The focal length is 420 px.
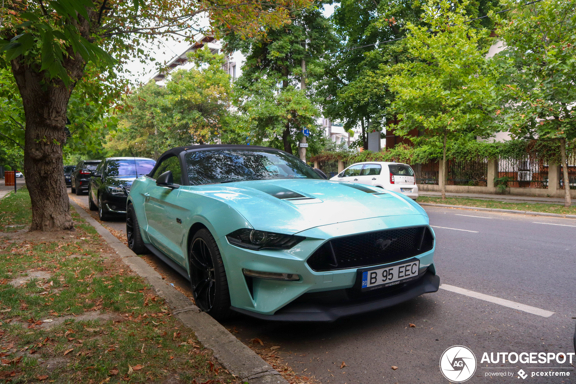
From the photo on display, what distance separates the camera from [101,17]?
786 centimetres

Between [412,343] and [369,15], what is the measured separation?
2903cm

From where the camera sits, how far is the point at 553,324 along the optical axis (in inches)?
136

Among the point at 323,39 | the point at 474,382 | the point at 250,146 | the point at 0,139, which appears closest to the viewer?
the point at 474,382

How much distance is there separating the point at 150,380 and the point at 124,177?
926 centimetres

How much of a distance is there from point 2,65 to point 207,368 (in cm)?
614

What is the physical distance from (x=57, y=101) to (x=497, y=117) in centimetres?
1366

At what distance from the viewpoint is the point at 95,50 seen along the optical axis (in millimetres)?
2656

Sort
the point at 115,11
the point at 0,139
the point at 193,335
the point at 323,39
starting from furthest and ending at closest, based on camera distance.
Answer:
the point at 323,39 > the point at 0,139 > the point at 115,11 > the point at 193,335

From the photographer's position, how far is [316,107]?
2622 cm

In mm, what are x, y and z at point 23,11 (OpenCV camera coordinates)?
(-2071, -1411, 3299)

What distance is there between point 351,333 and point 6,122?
14.0 metres

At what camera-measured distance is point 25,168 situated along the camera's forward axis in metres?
7.84

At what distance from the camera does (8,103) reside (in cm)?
1244

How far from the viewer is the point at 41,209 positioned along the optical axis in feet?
25.4

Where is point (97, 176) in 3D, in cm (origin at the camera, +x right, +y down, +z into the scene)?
(-528, -43, 1167)

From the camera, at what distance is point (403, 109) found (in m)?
18.3

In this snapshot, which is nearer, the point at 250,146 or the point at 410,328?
the point at 410,328

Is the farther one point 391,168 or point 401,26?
point 401,26

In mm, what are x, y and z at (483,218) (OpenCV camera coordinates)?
(5357, 727, 11555)

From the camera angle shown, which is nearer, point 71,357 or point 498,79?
point 71,357

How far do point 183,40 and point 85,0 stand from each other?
7.85m

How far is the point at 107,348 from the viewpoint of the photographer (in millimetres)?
2900
